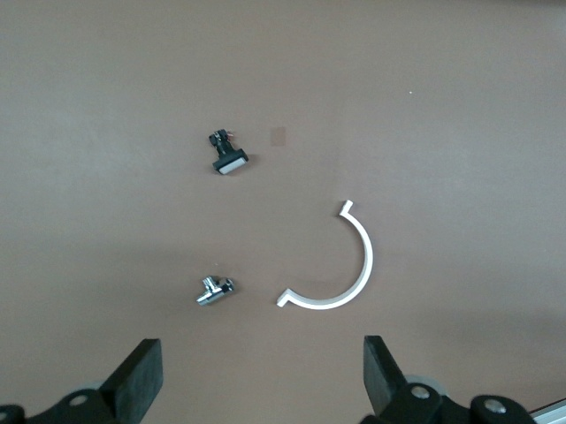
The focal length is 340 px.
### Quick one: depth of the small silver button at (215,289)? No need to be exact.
About 533 millimeters

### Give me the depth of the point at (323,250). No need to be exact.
About 541 millimeters

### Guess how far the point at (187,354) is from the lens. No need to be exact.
About 554 millimeters

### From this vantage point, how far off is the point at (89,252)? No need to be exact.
About 554 millimeters

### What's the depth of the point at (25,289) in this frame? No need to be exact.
About 559 millimeters

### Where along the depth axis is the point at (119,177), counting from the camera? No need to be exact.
About 548 millimeters

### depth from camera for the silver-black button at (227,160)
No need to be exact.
About 513 millimeters

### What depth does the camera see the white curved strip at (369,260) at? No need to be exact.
About 528 millimeters

